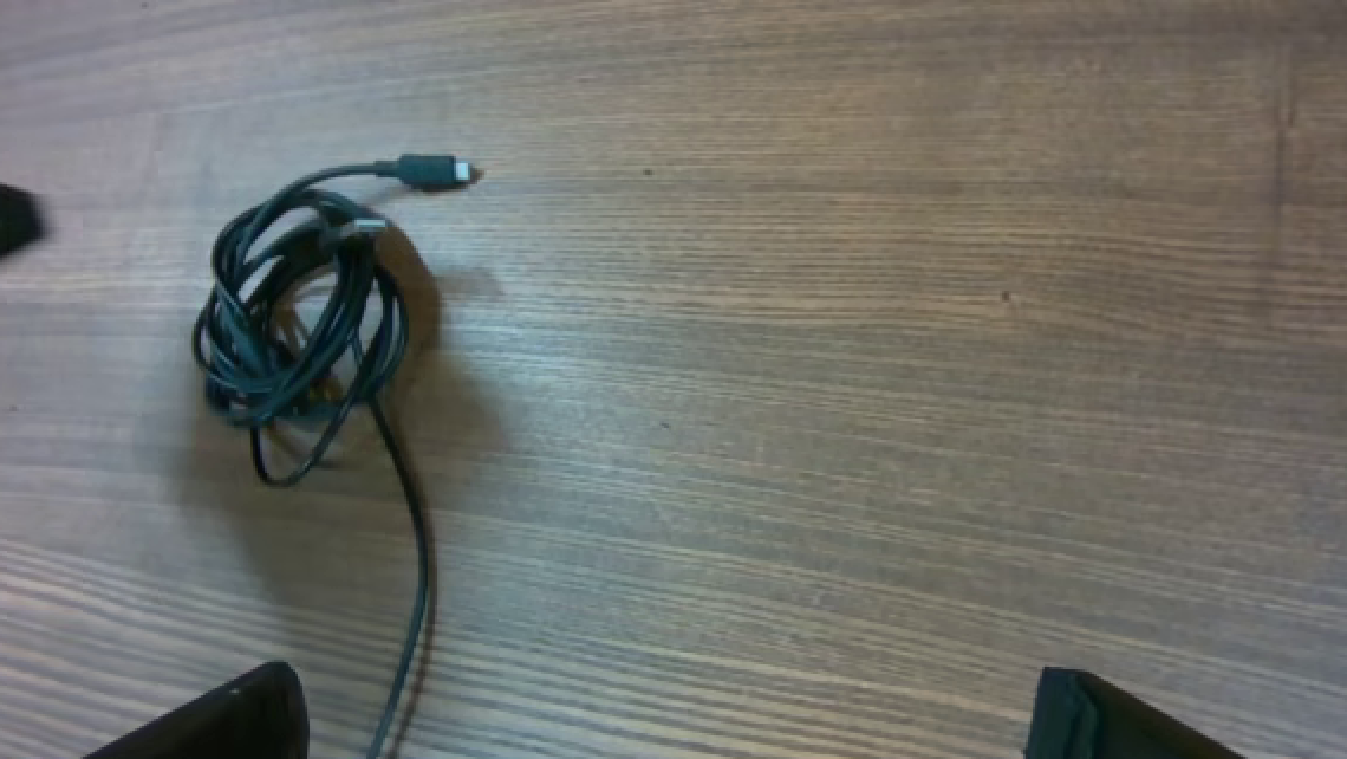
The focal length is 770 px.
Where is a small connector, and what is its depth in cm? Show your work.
Pixel: (433, 173)
Edge pixels: (384, 172), (473, 172)
Span in the image = 473 − 384 = 89 px
Physical span ≈ 4.0 cm
Depth = focal length × physical span / span in the image = 770 × 4.0 / 89 = 34.6 cm
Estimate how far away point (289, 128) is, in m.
0.360
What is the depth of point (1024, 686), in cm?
23.3
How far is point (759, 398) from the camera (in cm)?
27.3
